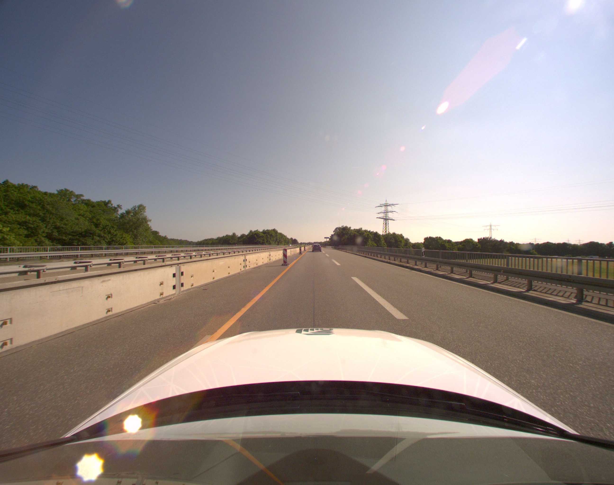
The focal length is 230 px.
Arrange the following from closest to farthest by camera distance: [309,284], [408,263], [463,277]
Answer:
[309,284]
[463,277]
[408,263]

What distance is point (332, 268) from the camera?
13.8 meters

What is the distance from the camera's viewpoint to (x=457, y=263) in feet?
33.4

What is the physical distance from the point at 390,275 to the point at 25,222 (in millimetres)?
44301

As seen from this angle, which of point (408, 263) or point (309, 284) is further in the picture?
point (408, 263)

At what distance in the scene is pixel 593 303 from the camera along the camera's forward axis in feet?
17.7

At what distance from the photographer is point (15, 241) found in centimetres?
1986

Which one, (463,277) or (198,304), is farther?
(463,277)

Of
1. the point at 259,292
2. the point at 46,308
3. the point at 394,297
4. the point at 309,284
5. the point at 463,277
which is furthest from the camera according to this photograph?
the point at 463,277

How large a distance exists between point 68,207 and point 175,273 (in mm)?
44338

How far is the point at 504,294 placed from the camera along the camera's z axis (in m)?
6.75

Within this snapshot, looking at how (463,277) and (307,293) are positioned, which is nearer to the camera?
(307,293)

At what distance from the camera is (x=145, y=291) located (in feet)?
18.5

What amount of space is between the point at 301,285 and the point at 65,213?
1814 inches

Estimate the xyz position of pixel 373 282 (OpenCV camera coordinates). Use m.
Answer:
(2.45, 1.61, 8.97)

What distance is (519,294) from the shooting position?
21.4ft

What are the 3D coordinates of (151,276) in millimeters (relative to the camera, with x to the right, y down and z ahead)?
(-4054, 883, 5849)

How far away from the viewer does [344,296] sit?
6474 mm

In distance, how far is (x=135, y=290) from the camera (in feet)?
17.5

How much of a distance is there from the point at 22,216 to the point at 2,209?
23.0 ft

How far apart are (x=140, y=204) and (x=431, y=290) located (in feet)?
233

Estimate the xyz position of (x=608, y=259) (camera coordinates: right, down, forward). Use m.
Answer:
(7.69, 0.48, 5.95)

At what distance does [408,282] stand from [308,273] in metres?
4.94
